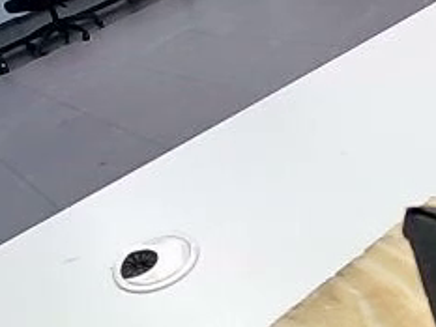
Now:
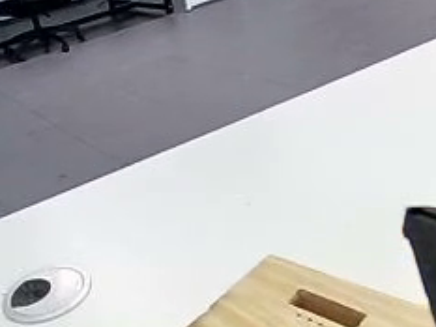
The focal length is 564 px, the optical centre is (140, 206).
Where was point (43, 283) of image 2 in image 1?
[149, 253]
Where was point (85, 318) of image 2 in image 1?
[200, 281]
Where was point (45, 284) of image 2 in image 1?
[151, 254]
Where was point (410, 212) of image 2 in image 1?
on the gripper
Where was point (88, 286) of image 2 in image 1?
[196, 252]
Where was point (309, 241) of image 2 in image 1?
[418, 181]
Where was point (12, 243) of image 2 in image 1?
[105, 219]
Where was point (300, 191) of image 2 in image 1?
[393, 134]
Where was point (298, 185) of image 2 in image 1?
[390, 129]
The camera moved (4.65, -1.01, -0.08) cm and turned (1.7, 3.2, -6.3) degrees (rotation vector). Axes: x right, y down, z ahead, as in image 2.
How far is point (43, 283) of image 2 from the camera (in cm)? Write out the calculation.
Same point in image 1: (149, 253)
Lens distortion: small
Without the rotation = (149, 253) rotated by (-1.7, -3.2, 6.3) degrees = (111, 269)
Parallax in x = 111 - 43 = 68 px
Pixels from centre = 111 - 140 = -29 px
Depth = (focal length * move right - pixels from centre * move ahead) / parallax = (564 * 4.65 - (-29) * (-0.08)) / 68 = (2622.6 - 2.32) / 68 = 2620.28 / 68 = 38.5 cm
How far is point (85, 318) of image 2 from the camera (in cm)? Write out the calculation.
Same point in image 1: (200, 281)
Lens distortion: small
Without the rotation = (200, 281) rotated by (-1.7, -3.2, 6.3) degrees = (159, 302)
Parallax in x = 159 - 85 = 74 px
Pixels from centre = 159 - 140 = 19 px
Depth = (focal length * move right - pixels from centre * move ahead) / parallax = (564 * 4.65 - 19 * (-0.08)) / 74 = (2622.6 - (-1.52)) / 74 = 2624.12 / 74 = 35.5 cm
